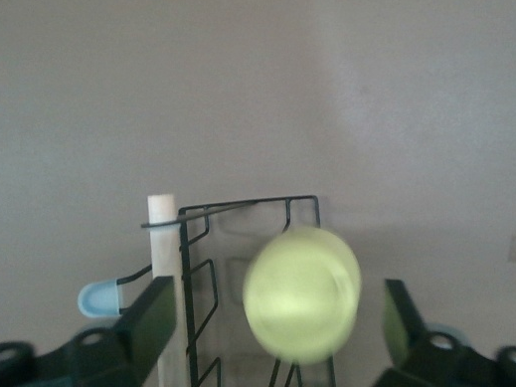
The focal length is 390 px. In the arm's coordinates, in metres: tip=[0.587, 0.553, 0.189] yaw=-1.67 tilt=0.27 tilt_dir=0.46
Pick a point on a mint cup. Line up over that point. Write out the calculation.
Mint cup: pixel (301, 285)
Where the gripper would land: (298, 269)
Error right in the picture ≈ 0.002 m
Error up in the picture ≈ -0.008 m
Picture right, in the arm's axes = (cos(yaw), sin(yaw)) = (cos(-1.67), sin(-1.67)) = (-0.099, -0.995)
Picture up, in the arm's axes = (-sin(yaw), cos(yaw)) = (0.995, -0.099)
Move = error right × picture right + error up × picture up = 0.002 × (-0.099, -0.995) + (-0.008) × (0.995, -0.099) = (-0.008, -0.001) m
Target = tip + move = (0.587, 0.553) + (-0.008, -0.001) = (0.579, 0.552) m
Distance to move = √((-0.008)² + (-0.001)²) = 0.008 m
Lined up to begin with (within 0.02 m)? 0.008 < 0.02, so yes
